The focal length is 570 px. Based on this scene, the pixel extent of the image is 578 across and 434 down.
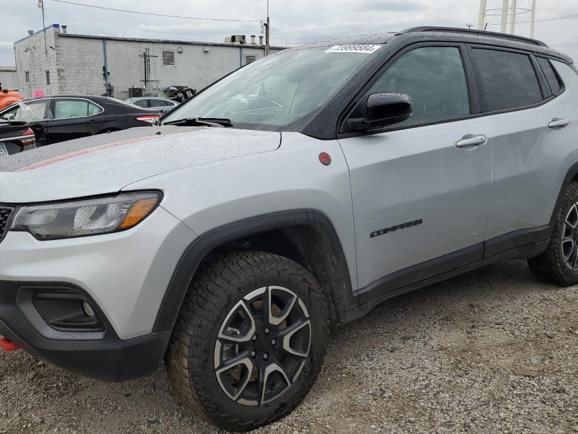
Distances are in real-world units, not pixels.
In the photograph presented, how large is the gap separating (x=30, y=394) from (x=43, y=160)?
1.18 meters

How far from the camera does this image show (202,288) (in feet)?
7.34

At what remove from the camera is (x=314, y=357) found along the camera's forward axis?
2.59 metres

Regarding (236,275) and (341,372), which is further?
(341,372)

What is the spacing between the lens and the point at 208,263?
2352 mm

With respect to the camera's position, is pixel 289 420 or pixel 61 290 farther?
pixel 289 420

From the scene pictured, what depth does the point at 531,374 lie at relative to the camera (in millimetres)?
2976

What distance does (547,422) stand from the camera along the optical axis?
8.32 feet

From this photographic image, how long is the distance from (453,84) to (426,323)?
1.48m

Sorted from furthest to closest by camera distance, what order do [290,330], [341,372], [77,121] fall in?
[77,121], [341,372], [290,330]

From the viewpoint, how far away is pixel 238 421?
2.39 metres

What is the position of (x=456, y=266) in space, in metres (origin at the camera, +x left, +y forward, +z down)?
(-0.97, 3.30, 0.29)

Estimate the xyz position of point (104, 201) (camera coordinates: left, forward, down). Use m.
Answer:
(0.67, 2.08, -0.05)

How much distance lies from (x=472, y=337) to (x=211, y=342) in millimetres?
1871

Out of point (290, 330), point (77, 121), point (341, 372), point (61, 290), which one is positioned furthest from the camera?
point (77, 121)

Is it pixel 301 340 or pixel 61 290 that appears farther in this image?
pixel 301 340

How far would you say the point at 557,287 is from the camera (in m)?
4.24

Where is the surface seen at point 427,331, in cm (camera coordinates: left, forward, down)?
(-86, 352, 71)

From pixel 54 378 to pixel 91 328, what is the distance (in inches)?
42.5

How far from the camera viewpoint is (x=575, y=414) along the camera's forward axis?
2.59 m

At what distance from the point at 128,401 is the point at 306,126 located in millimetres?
1577

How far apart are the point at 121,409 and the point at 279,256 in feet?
3.56

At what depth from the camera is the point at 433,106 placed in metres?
3.18
